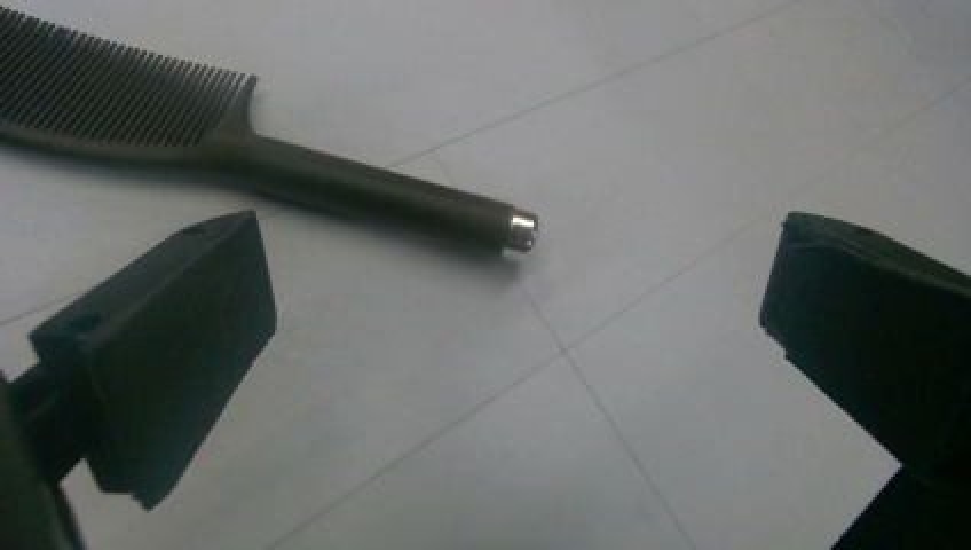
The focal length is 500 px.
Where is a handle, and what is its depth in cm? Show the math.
Position in the image: (312, 177)
Edge pixels: (208, 150), (533, 240)
Size in the image = √((533 − 208)² + (240 − 150)²) = 337 px
Real size ≈ 11.3 cm
Distance = focal length × real size / size in the image = 500 × 11.3 / 337 = 16.8 cm
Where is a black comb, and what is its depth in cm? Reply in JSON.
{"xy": [101, 99], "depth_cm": 16.9}
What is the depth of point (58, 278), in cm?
14.9
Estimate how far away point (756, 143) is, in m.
0.239
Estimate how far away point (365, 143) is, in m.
0.190
